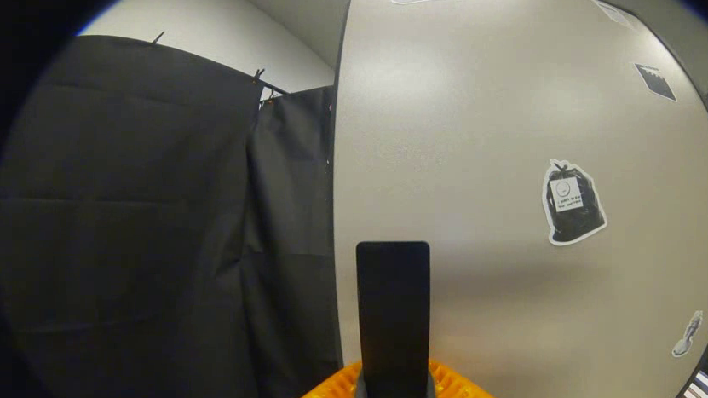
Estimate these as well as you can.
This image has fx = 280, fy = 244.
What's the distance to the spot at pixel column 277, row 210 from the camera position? 39.7 inches
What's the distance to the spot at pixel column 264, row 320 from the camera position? 34.1 inches
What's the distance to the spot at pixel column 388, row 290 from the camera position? 4.6 inches
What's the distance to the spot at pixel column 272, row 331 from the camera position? 33.7 inches
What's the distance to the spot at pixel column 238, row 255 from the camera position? 37.8 inches
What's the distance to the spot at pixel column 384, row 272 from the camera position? 4.6 inches
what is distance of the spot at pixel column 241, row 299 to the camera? 35.2 inches
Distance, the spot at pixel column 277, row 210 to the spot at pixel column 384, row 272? 37.1 inches
